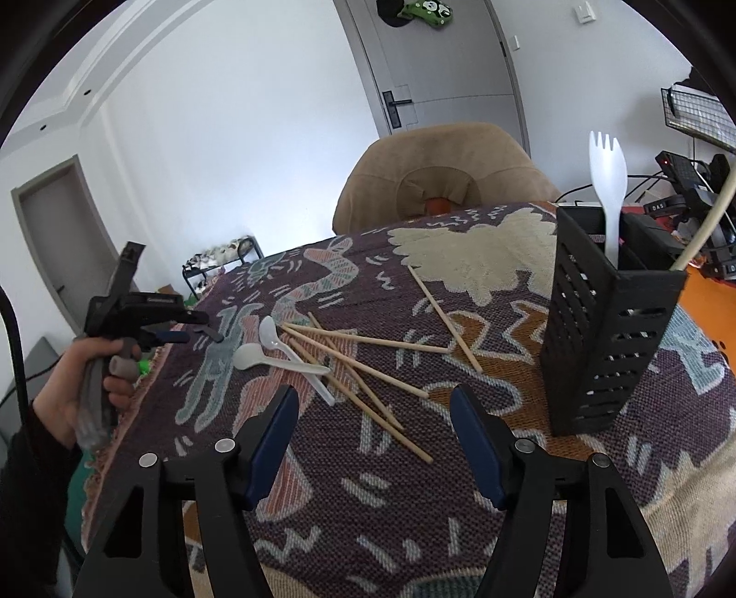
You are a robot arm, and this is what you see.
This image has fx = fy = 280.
**Estimate the camera's range to the black slotted caddy.**
approximately 9.3 cm

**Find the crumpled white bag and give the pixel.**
not in the image

**If you stretched a string from the point at column 245, row 151 straight to the point at column 431, row 227, how long would it be?**
approximately 159.7 cm

**Where in the image do you see the patterned woven cloth, and how far from the camera (in centimeters)?**
column 460, row 483, 14.4 cm

